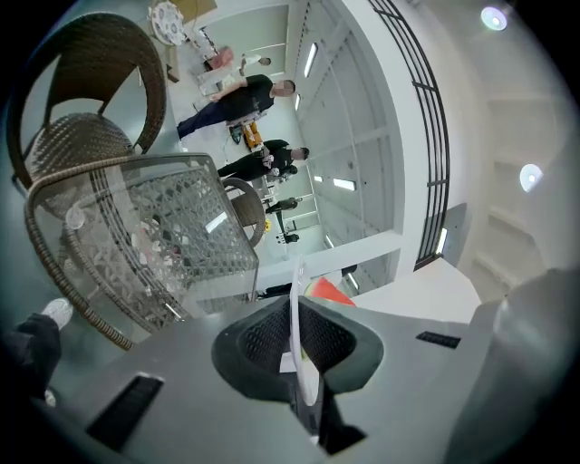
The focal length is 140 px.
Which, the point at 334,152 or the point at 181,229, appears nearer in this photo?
the point at 181,229

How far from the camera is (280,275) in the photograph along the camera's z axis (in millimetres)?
1669

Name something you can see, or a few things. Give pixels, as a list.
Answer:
- wedge (328, 292)

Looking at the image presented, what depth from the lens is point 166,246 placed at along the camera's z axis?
240mm

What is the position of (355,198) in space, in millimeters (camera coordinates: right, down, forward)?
(1635, -805, 3228)

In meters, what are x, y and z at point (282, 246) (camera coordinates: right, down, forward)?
(-0.297, 0.520, 4.553)

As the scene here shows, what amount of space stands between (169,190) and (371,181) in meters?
2.902

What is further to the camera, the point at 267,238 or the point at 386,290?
the point at 267,238

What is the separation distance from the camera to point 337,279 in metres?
1.649

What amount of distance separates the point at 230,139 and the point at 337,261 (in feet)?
13.953

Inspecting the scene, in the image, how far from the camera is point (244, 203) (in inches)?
42.72

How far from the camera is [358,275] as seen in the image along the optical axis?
4.059 m

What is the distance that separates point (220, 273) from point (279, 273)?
130.2 centimetres

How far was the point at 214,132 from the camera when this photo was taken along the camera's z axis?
249.9 centimetres

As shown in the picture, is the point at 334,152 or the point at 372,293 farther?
the point at 334,152

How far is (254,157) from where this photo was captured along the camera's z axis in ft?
6.149

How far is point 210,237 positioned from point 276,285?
4.822ft

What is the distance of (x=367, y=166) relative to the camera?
7.493 ft
